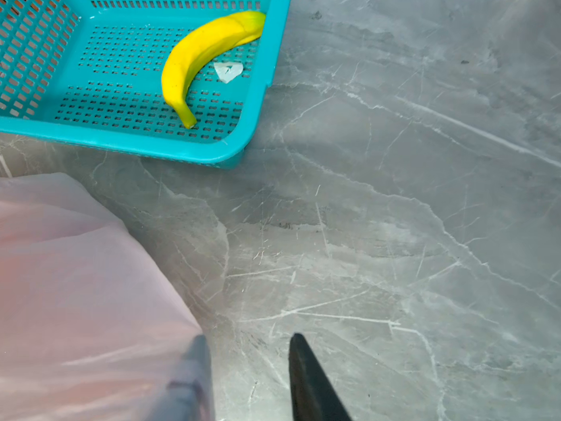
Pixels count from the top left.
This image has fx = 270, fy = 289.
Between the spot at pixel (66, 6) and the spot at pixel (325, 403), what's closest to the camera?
the spot at pixel (325, 403)
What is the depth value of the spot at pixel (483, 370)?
approx. 9.3in
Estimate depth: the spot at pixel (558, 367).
approx. 9.2in
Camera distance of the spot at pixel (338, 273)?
approx. 10.1in
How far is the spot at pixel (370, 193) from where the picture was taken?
approx. 10.8in
